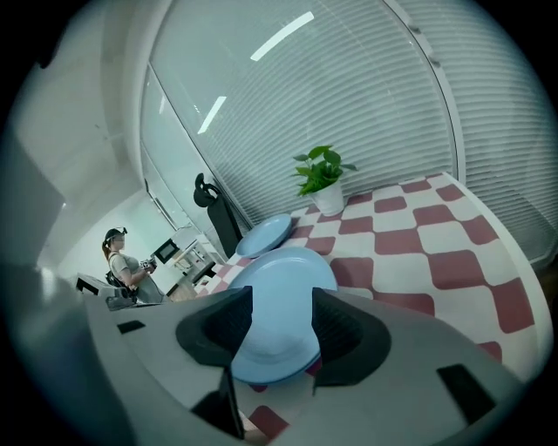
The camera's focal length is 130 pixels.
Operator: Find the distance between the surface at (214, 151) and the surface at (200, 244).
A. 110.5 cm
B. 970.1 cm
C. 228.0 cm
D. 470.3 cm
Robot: A
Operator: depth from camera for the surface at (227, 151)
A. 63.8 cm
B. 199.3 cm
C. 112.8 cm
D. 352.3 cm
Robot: A
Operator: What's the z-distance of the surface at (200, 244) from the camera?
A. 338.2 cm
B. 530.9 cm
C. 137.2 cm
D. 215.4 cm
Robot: C
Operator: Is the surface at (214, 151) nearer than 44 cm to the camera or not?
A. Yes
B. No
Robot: B
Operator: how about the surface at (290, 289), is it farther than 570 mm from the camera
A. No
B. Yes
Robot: A
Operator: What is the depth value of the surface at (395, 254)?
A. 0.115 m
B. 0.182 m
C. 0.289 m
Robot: B
